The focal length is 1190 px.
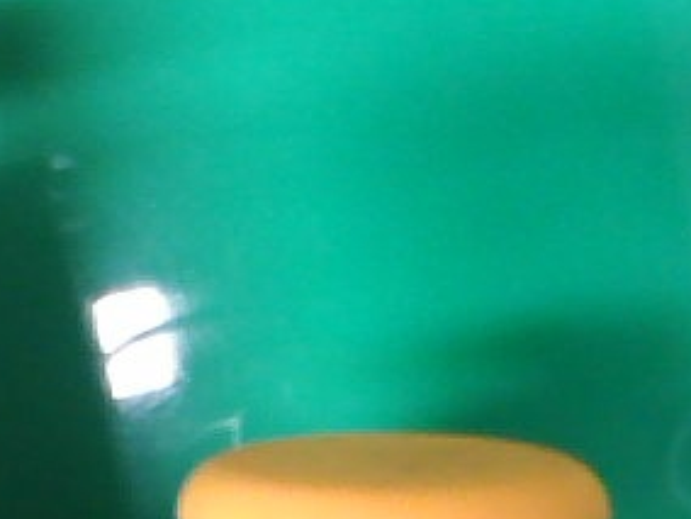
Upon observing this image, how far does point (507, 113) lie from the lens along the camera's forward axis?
17.4 centimetres

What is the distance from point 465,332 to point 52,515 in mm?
64

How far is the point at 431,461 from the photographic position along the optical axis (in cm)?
10.7

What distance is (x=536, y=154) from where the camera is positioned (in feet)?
0.569

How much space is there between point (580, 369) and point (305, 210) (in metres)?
0.046

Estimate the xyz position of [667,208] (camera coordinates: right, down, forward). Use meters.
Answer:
(0.047, -0.008, 0.174)

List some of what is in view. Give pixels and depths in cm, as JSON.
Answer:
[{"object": "glossy green tray", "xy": [587, 125], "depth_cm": 17.4}, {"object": "round yellow-orange cap", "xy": [395, 505], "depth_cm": 9.1}]

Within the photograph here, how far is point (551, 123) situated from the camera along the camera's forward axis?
17.4 cm

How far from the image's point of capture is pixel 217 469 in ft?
0.343

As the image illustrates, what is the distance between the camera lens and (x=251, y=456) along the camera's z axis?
11.2 centimetres

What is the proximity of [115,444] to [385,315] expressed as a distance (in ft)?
0.139

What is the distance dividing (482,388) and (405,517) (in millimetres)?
82

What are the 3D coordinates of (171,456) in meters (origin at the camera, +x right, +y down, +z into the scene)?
(-0.025, 0.028, 0.169)

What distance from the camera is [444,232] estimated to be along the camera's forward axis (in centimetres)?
17.2

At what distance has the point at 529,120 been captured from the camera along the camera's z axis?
17.4 centimetres
